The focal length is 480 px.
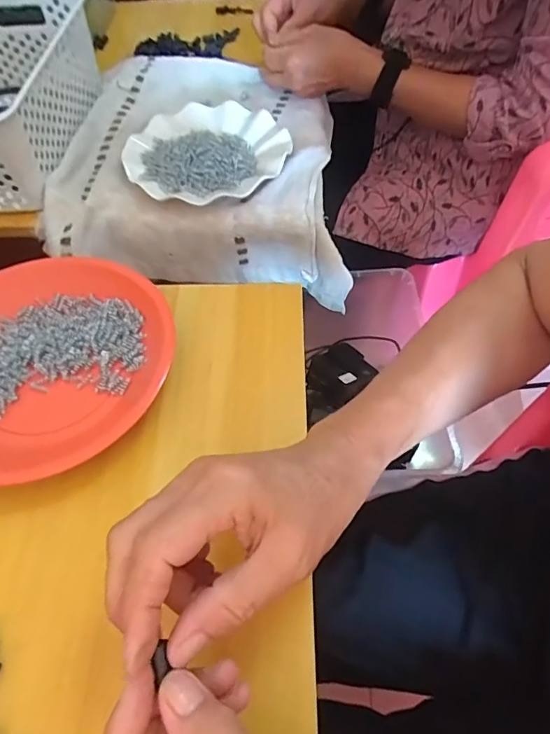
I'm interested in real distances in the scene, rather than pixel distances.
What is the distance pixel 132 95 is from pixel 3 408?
19.16 inches

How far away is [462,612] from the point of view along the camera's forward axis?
385mm

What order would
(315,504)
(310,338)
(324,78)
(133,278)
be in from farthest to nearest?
1. (310,338)
2. (324,78)
3. (133,278)
4. (315,504)

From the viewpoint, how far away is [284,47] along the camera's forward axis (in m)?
0.578

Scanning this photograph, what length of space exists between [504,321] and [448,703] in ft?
0.947

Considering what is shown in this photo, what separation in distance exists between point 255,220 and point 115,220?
14.9cm

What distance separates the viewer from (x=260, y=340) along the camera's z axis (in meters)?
0.389

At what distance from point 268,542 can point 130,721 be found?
0.085 m

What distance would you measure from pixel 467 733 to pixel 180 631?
278 millimetres

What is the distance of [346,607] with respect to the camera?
0.402m

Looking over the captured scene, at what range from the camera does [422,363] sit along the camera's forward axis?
302 mm

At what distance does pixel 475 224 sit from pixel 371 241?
13.8cm

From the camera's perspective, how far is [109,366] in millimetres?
366

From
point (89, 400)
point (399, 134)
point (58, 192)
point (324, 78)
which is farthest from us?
point (399, 134)

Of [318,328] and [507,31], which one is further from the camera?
[318,328]

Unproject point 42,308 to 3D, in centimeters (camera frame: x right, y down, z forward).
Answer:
(-19.4, -4.9, 39.9)

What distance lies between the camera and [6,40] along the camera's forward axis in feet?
2.109

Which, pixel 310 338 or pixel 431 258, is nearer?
pixel 431 258

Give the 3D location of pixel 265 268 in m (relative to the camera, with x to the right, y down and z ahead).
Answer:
(-0.011, -0.114, 0.556)

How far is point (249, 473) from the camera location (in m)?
0.217

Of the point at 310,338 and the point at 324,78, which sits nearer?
the point at 324,78

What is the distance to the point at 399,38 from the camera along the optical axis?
2.008ft

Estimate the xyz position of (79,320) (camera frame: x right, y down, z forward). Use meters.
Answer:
(-0.157, -0.037, 0.384)
